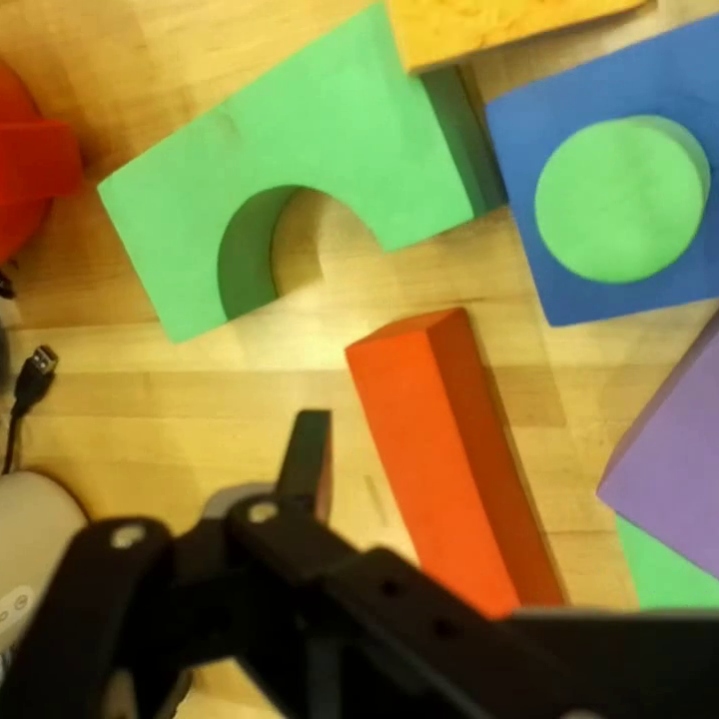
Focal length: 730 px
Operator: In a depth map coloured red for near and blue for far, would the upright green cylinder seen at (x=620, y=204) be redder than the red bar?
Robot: Yes
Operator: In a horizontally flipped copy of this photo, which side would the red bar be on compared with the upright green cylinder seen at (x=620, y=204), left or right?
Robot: Right
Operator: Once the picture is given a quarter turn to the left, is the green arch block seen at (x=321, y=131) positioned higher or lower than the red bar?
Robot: Lower
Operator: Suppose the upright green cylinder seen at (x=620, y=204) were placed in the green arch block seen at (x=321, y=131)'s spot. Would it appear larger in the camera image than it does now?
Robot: No
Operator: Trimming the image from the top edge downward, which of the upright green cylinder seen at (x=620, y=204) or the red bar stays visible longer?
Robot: The red bar
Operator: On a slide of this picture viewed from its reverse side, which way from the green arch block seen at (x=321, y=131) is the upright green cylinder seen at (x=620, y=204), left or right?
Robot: Left
